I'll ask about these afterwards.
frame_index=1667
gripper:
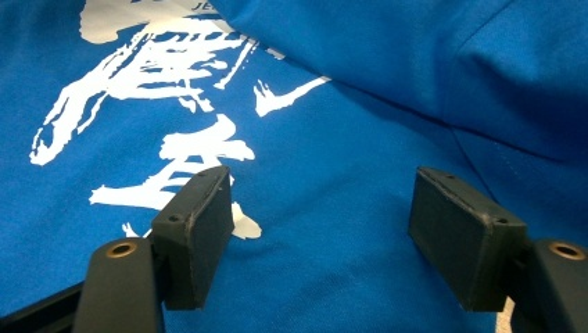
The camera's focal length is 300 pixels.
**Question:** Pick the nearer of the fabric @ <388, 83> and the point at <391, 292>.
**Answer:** the point at <391, 292>

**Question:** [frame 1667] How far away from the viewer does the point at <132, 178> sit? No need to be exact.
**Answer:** 0.12 m

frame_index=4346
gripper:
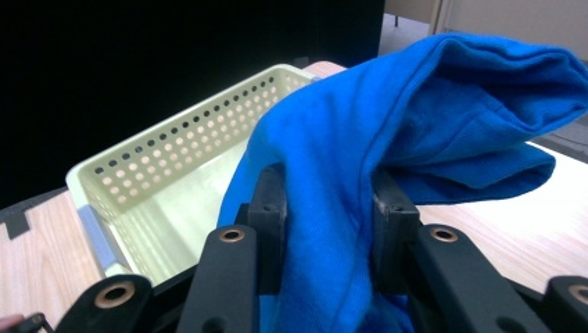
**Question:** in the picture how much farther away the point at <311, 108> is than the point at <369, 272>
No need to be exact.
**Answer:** 0.03 m

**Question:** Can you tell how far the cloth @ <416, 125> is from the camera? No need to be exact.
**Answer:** 0.09 m

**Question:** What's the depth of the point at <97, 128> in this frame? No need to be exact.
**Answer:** 1.20 m

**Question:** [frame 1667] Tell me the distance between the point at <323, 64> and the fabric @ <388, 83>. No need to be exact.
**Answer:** 0.03 m

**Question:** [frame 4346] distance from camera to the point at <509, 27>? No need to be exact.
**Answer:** 1.27 m

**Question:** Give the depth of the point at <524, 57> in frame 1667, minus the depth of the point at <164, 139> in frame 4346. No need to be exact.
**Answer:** -0.25 m

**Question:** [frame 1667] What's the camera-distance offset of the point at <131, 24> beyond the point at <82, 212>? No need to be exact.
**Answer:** 0.05 m

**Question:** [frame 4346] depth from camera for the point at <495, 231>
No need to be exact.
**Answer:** 0.30 m

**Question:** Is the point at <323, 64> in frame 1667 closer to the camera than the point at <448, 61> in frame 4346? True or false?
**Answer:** false

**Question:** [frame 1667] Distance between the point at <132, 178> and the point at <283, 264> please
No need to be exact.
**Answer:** 0.07 m

